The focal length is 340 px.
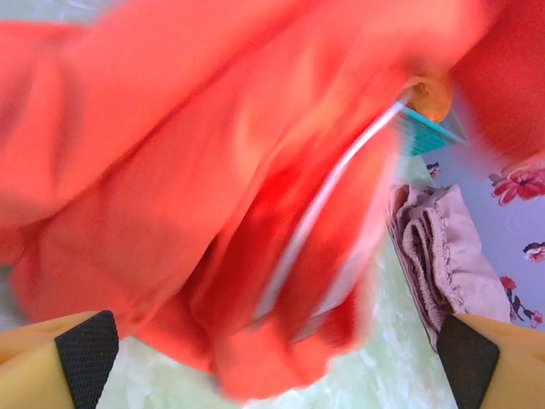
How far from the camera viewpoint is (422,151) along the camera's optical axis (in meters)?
0.668

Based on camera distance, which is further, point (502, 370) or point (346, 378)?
point (346, 378)

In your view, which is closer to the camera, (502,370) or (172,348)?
(502,370)

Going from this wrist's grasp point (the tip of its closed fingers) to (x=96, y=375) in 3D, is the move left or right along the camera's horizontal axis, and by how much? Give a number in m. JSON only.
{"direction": "left", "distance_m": 0.046}

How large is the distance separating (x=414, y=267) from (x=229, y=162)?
1.393ft

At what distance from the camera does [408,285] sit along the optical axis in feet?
1.552

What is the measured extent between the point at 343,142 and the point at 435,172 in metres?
0.731

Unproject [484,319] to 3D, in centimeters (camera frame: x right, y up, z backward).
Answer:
(5.4, -2.9, -8.4)

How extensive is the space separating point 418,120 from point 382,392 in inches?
15.24

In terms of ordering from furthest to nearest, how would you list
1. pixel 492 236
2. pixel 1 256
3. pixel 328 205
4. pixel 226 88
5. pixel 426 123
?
pixel 492 236 → pixel 426 123 → pixel 1 256 → pixel 328 205 → pixel 226 88

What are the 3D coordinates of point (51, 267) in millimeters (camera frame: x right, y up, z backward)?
(-117, -34, -175)

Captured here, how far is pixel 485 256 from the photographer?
70.2 cm

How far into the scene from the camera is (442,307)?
0.458 metres

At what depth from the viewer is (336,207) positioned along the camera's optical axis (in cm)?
16.5

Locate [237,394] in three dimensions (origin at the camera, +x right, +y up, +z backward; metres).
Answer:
(-0.025, -0.137, -0.238)

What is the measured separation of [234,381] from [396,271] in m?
0.317

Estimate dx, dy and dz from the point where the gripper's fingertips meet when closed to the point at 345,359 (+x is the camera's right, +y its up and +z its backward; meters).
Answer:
(0.072, -0.126, -0.240)

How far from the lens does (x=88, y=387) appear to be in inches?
3.22

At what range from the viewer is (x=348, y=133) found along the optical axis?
16.4 centimetres

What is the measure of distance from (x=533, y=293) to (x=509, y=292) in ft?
0.127

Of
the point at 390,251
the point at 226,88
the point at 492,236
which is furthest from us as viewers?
the point at 492,236

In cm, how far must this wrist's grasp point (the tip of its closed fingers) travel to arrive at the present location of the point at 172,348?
16.8

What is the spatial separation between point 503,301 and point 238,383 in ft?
1.622

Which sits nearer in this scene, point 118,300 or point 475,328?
point 475,328

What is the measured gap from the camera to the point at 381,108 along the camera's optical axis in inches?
6.36

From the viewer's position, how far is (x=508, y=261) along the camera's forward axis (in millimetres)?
671

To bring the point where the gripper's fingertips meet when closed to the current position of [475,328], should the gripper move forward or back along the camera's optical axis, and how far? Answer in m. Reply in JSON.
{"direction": "back", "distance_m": 0.017}
